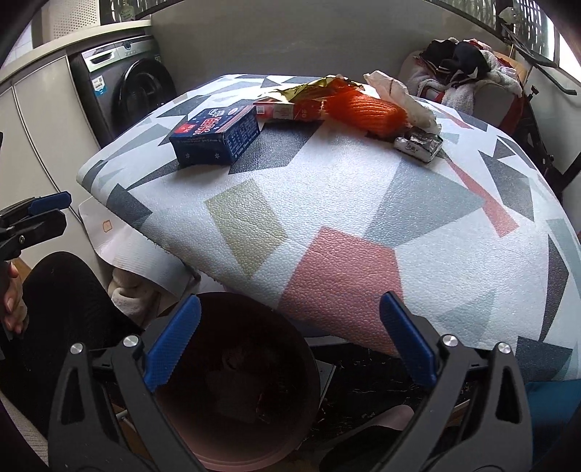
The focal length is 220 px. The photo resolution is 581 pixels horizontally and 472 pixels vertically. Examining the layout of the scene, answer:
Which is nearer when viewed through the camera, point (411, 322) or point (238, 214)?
point (411, 322)

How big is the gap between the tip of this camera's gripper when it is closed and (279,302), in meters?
0.015

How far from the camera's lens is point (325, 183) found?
0.639 feet

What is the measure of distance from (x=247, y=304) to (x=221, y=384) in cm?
18.8

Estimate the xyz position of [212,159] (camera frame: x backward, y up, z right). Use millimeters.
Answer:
(-224, 79, -84)

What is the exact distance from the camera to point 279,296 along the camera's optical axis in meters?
0.139

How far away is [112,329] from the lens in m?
0.230

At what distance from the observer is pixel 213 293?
0.298m

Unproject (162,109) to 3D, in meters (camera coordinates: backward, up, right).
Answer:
(-0.442, 0.316, -0.329)

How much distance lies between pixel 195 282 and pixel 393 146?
69.0cm

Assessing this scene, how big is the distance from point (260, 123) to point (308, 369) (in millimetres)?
334

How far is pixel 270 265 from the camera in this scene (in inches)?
5.81

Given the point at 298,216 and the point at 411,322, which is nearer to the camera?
the point at 411,322

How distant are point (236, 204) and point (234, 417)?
36.8 centimetres

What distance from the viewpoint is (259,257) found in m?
0.152

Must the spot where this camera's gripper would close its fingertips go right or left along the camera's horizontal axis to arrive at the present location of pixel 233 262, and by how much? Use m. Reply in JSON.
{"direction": "left", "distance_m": 0.042}

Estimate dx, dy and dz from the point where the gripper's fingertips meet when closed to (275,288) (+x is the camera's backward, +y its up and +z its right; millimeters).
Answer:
(-11, 1, -11)

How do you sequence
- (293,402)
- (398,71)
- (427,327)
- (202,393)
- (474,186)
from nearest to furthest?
(427,327) → (474,186) → (293,402) → (202,393) → (398,71)

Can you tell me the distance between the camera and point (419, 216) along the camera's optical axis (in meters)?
0.163

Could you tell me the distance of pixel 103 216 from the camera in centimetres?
62.9

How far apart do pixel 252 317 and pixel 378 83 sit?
388 millimetres

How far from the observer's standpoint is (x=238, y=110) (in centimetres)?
23.6

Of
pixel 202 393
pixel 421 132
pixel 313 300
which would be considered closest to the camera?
pixel 313 300

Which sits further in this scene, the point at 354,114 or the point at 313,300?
the point at 354,114

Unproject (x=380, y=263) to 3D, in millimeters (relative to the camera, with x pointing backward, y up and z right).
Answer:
(-139, -20, 59)

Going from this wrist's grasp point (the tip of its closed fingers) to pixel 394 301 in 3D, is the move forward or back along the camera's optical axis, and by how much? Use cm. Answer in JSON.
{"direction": "back", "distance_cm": 3.3}

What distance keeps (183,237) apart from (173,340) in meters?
0.110
